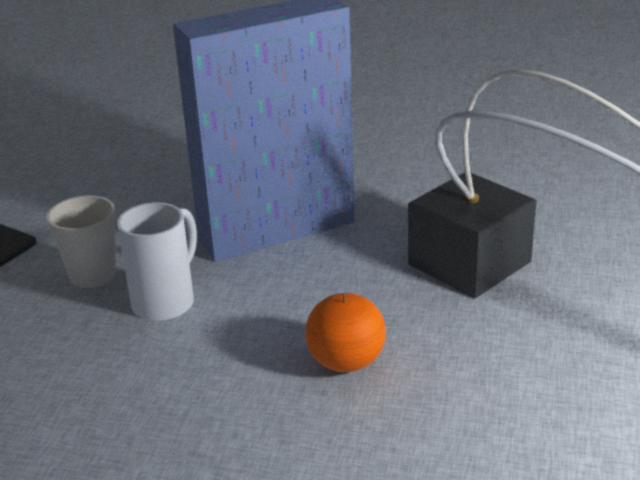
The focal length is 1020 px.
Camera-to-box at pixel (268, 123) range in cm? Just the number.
116.3
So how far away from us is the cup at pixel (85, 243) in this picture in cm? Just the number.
114.5
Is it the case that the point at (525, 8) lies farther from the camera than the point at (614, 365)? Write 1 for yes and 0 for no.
1
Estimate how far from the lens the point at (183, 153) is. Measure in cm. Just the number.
146.7
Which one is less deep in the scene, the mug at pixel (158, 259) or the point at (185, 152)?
mug at pixel (158, 259)
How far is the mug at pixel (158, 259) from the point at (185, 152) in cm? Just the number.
41.2
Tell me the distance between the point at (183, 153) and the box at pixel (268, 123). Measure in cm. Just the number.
33.4
